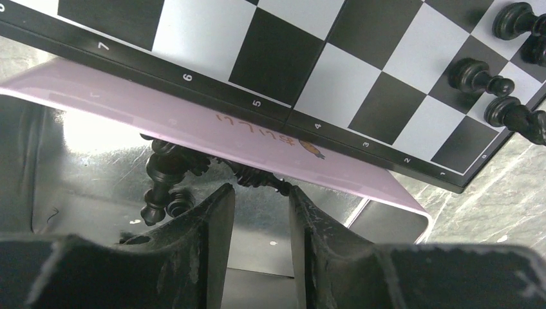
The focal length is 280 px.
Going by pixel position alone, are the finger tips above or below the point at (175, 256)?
above
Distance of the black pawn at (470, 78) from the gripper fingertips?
11.8 centimeters
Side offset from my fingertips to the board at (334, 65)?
3.4 centimeters to the right
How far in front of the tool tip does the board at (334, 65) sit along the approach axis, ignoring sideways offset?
3.0 centimeters
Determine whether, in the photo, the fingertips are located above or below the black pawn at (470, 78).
below
